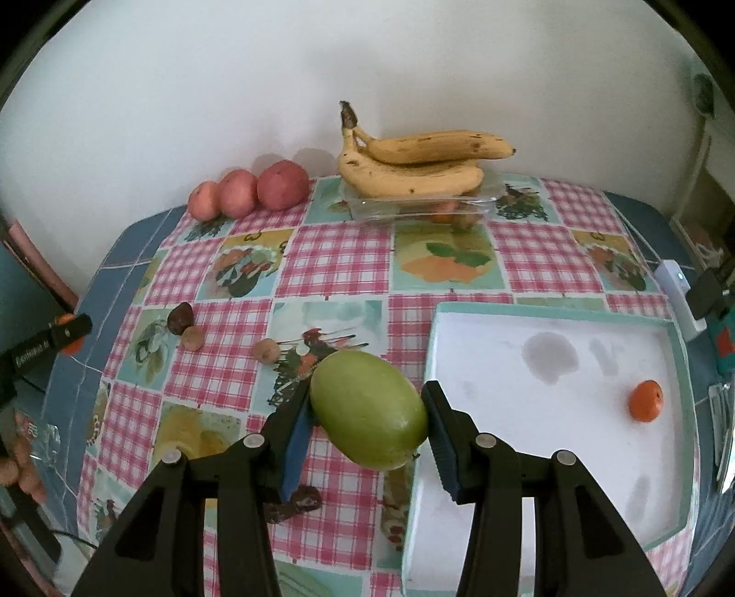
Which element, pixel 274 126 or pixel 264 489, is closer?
pixel 264 489

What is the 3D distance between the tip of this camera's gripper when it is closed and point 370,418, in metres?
0.04

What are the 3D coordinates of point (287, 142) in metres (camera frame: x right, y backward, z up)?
(-0.128, -0.383, 0.281)

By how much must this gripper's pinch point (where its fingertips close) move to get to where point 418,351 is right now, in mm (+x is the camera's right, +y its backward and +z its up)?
(44, -112, 5)

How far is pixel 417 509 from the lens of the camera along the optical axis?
0.17 meters

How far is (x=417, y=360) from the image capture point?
9.34 inches

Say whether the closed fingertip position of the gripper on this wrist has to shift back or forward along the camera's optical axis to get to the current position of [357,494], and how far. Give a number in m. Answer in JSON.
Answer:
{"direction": "forward", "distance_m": 0.054}

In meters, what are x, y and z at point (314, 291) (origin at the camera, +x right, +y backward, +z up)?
(-0.053, -0.286, 0.025)

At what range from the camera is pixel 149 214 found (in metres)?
0.50

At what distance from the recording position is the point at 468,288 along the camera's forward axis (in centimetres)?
26.0

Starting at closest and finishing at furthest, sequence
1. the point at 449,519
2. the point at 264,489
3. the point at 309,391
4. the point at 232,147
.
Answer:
1. the point at 264,489
2. the point at 309,391
3. the point at 449,519
4. the point at 232,147

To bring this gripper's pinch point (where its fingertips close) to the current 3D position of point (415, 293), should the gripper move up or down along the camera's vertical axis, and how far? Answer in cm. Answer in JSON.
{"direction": "up", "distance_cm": 5.8}

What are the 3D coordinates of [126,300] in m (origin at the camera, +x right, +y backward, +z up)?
(-0.410, -0.352, 0.027)

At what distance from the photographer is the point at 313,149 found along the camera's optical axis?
1.283 feet

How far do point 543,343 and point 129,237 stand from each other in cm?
80.5

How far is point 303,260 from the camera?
1.030 ft

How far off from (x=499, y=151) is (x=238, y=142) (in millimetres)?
406

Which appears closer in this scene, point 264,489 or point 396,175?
point 264,489

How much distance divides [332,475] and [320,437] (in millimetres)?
33

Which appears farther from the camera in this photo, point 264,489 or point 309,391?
point 309,391

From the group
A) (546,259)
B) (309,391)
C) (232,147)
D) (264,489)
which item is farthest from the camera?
(232,147)

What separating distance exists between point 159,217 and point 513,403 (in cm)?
72.0

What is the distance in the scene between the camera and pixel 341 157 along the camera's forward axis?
0.28 m

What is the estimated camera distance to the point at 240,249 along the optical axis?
0.35 m

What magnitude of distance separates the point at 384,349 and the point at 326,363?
0.479 feet

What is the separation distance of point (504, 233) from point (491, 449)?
0.980 feet

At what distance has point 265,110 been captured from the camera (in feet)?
1.10
